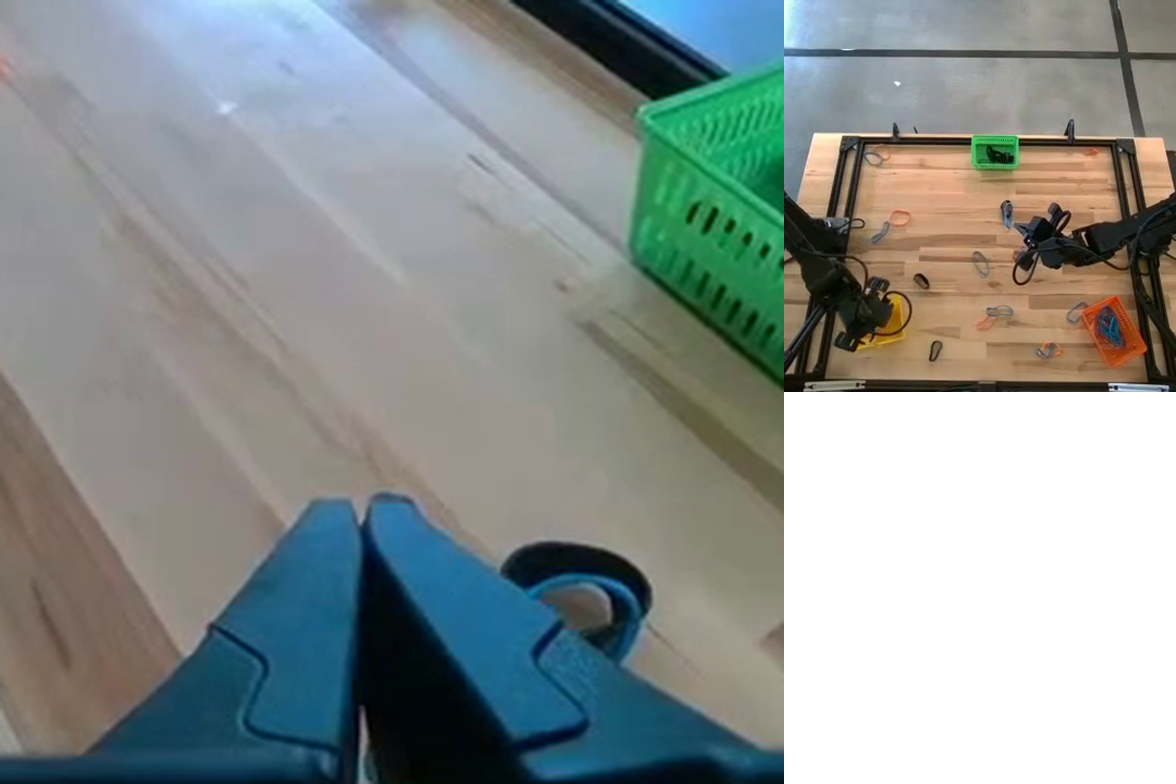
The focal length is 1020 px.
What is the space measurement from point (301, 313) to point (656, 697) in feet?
0.914

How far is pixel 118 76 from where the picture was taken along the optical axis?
16.05 inches

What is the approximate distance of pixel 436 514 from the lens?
0.295m

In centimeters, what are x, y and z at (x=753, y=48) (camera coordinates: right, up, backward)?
(79.9, 76.9, -236.2)

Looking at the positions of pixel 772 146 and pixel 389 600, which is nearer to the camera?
pixel 389 600

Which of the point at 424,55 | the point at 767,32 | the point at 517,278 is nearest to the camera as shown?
the point at 517,278

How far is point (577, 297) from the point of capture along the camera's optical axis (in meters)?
0.372

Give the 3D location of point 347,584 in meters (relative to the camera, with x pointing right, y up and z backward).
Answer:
(-0.004, -0.015, -0.081)

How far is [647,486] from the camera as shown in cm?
32.0

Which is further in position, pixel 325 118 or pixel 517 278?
pixel 325 118

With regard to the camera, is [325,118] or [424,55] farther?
[424,55]

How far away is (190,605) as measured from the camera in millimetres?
260

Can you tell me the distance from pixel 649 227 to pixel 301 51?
176 mm

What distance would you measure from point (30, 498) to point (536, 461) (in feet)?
0.490

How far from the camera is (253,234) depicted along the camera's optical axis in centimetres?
36.0

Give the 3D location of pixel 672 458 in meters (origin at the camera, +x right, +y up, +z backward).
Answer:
(0.085, -0.020, -0.329)

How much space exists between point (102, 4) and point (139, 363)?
21.9 centimetres

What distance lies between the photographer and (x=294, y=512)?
0.938 feet

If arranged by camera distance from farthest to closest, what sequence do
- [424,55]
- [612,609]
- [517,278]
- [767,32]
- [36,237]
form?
[767,32] > [424,55] > [517,278] > [36,237] > [612,609]

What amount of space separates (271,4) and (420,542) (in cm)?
42.9

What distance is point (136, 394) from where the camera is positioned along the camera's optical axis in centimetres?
30.1

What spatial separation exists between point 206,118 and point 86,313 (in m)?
0.120

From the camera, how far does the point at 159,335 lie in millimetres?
318
